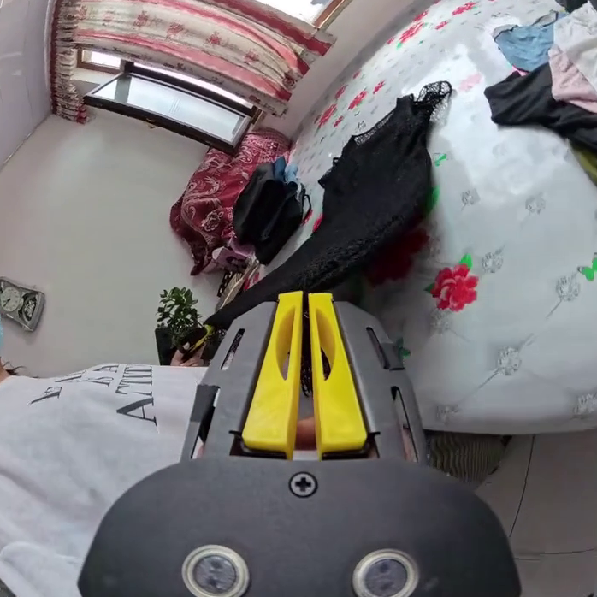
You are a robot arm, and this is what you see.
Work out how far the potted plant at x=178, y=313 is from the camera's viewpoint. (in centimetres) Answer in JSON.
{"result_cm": 130.0}

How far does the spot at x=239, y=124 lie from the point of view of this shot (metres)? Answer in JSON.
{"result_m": 1.784}

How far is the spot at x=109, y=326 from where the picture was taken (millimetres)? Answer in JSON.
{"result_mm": 1442}

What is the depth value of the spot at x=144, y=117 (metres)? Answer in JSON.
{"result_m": 1.348}

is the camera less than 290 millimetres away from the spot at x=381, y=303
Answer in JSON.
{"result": false}

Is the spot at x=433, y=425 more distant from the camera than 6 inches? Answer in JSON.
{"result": true}

